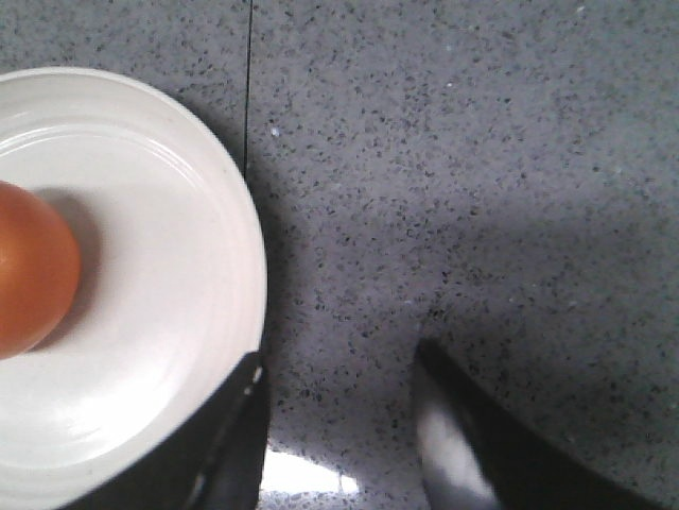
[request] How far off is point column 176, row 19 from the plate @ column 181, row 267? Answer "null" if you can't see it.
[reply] 128 millimeters
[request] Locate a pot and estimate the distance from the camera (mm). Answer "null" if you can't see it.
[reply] null
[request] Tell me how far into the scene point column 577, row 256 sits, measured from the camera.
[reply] 220 millimeters
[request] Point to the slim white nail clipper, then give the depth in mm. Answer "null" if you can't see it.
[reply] null
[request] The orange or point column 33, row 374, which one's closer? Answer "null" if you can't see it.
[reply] The orange
